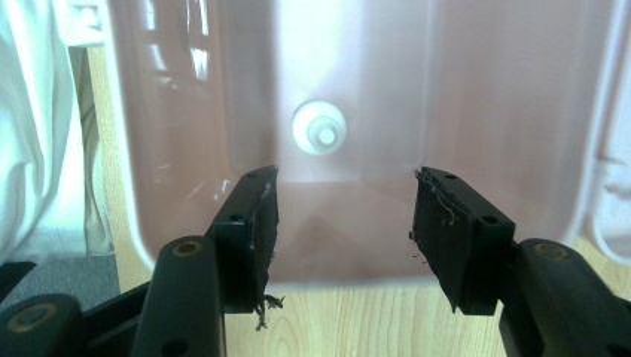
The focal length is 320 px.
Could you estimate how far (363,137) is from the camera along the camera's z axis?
23.2 cm

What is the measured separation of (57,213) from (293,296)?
207 millimetres

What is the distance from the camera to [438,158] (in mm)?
234

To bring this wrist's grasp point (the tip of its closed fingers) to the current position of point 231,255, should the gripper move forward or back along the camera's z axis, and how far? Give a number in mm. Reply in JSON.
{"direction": "back", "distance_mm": 37}

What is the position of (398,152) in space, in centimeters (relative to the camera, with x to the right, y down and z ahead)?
(6.1, -1.9, 23.6)

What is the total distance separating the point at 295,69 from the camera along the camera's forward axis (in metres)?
0.218

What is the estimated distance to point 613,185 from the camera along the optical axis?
0.254 metres

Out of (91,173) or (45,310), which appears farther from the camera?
(91,173)

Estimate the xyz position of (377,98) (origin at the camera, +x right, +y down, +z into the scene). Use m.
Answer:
(0.044, -0.055, 0.226)

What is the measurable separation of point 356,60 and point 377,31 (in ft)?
0.074

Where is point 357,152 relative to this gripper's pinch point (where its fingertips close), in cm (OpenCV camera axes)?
(2.2, -2.5, 12.2)

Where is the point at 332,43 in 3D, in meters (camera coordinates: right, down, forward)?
(0.012, -0.090, 0.216)

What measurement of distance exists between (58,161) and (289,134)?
0.182 metres

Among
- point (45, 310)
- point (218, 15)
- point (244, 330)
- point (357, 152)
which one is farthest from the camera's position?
point (244, 330)

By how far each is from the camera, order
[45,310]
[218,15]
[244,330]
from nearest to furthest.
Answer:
1. [45,310]
2. [218,15]
3. [244,330]

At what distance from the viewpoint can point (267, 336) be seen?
10.60 inches

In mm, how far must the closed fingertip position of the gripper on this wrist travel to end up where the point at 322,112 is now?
82

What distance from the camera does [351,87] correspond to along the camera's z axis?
22.3cm

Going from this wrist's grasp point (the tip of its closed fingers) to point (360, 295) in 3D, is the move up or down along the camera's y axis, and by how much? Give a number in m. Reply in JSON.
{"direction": "down", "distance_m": 0.090}

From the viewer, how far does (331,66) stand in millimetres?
219

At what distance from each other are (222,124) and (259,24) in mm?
70

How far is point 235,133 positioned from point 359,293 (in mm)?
161

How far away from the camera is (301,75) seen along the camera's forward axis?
0.219m

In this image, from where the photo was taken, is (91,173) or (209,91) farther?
(91,173)

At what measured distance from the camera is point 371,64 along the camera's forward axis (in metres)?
0.220

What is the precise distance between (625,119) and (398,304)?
223mm

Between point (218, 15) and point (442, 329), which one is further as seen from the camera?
point (442, 329)
